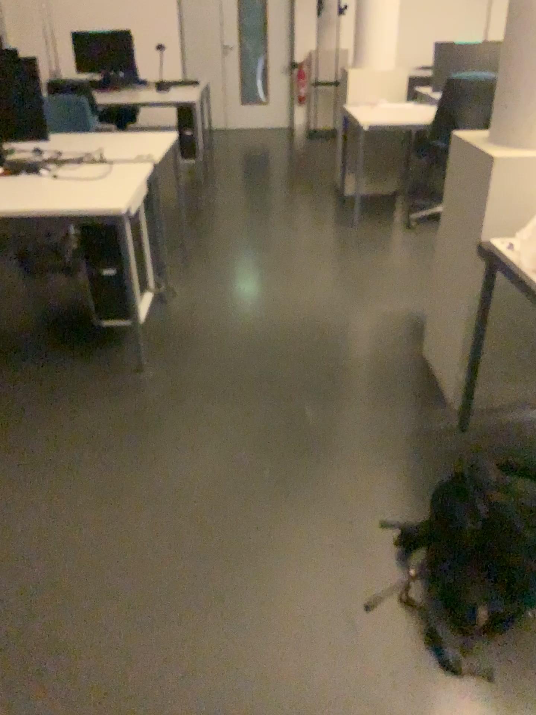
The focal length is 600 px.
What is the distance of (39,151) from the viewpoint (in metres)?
3.15

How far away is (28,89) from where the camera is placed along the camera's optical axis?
2.76m

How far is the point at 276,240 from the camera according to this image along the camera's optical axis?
4.23 m

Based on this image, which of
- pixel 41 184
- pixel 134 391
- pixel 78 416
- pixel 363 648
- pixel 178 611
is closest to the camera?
pixel 363 648

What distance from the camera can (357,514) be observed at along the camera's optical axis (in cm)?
189

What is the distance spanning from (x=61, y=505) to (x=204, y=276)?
1976 millimetres

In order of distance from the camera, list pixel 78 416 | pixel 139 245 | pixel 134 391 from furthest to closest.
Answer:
1. pixel 139 245
2. pixel 134 391
3. pixel 78 416

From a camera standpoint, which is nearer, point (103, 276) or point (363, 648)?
point (363, 648)

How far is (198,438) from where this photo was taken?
2250 millimetres

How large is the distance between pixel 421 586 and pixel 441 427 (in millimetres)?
790

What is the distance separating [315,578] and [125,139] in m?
2.98

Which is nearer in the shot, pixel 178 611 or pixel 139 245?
pixel 178 611

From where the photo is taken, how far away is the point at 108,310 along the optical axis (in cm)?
269

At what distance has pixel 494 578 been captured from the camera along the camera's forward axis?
1504mm

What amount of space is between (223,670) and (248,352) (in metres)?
1.58

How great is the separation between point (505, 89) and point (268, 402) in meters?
1.41

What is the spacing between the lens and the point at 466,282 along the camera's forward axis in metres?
2.31

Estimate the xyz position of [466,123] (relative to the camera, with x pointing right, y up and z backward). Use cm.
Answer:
(131, 149, -396)

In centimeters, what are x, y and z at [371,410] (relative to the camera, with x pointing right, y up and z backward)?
(41, -24, -239)

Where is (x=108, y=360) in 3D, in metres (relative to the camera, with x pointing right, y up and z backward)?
(-0.72, -0.05, -2.77)

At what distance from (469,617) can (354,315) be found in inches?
71.5

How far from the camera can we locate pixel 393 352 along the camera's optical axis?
2787mm

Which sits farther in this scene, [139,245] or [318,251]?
[318,251]
